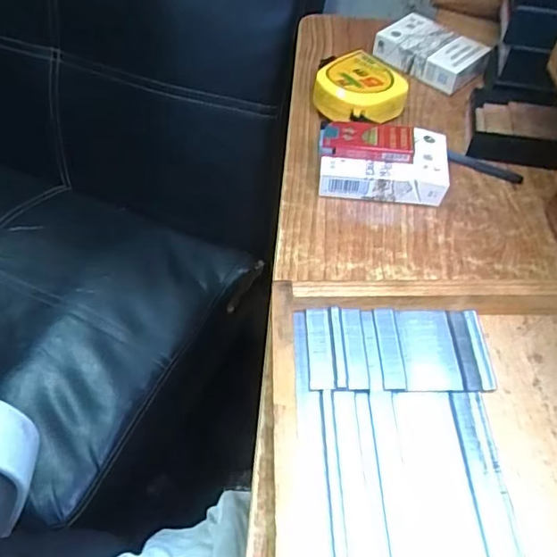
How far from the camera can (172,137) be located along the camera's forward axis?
2.678 ft

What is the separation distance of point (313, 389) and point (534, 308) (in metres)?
0.147

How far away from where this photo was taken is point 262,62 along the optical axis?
0.707 meters

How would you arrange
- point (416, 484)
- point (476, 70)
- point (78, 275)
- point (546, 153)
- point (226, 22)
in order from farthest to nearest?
point (78, 275) → point (226, 22) → point (476, 70) → point (546, 153) → point (416, 484)

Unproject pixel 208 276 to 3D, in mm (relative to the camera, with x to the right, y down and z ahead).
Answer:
(-105, -3, 817)

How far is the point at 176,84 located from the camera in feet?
2.420

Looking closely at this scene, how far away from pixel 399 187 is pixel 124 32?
1.742 feet

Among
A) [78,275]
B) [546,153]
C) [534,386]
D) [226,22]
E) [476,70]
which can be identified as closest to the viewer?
[534,386]

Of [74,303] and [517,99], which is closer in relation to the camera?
[517,99]

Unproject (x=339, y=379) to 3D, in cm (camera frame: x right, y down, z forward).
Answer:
(3.4, 5.6, 29.8)

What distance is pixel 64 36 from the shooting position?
2.479 ft

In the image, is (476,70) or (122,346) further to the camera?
(122,346)

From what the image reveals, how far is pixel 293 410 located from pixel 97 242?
62.6cm

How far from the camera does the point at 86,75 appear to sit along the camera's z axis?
2.621 feet

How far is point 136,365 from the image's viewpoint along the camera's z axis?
71.5 centimetres

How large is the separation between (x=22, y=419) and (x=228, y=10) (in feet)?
1.737

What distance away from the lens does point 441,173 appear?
1.256 ft

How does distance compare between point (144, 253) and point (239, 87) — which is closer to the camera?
point (239, 87)

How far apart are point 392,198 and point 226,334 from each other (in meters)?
0.482

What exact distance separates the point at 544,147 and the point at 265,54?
0.410m

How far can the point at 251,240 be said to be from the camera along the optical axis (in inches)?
32.80

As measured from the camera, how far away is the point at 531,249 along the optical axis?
372 mm

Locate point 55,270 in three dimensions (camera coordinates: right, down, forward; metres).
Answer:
(-0.321, -0.011, 0.782)
